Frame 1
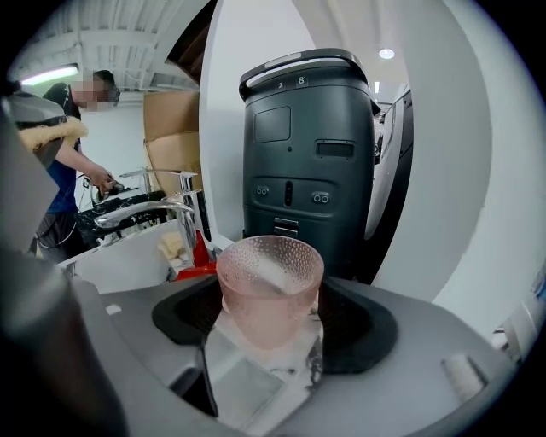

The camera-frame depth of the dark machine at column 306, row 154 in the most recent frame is 407 mm.
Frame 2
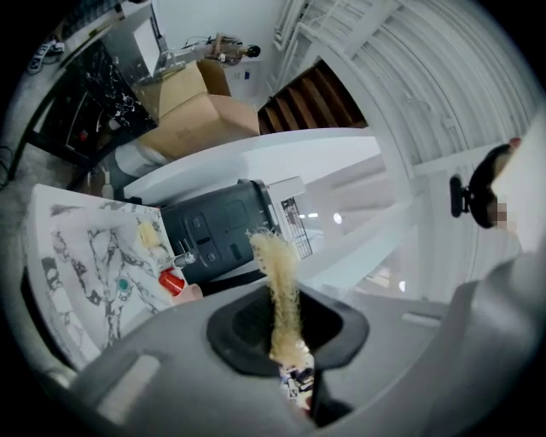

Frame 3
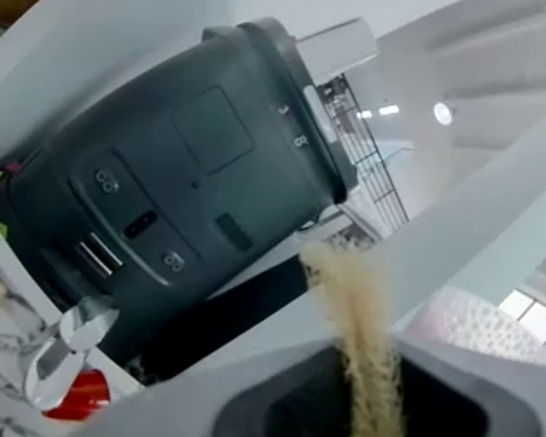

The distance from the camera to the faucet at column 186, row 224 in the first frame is 164 mm.
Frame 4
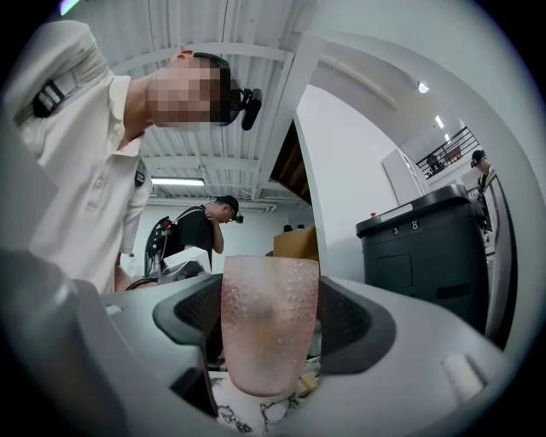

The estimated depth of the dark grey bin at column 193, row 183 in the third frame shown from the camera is 615 mm.
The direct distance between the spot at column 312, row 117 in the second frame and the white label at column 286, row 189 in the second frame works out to 1296 mm.
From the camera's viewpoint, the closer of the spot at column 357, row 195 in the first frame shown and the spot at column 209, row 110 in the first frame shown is the spot at column 357, row 195 in the first frame shown.
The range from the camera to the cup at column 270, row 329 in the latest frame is 86 mm.
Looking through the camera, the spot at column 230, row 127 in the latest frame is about 1694 mm away.
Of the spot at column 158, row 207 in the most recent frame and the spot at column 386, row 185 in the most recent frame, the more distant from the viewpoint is the spot at column 158, row 207 in the most recent frame.
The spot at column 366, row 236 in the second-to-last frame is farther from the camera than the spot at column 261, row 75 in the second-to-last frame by 382 mm.
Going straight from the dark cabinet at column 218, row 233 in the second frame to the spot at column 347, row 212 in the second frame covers 6774 mm.
